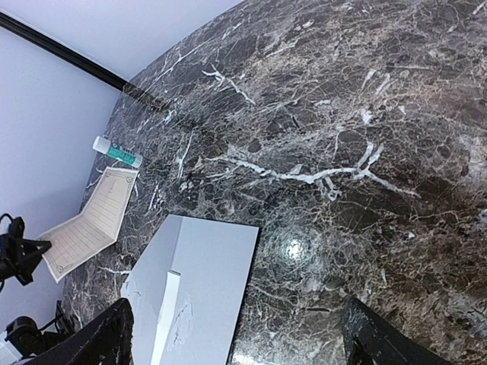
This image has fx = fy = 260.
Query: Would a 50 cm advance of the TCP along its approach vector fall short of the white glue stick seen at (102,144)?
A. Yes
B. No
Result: B.
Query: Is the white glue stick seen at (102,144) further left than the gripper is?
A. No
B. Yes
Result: B.
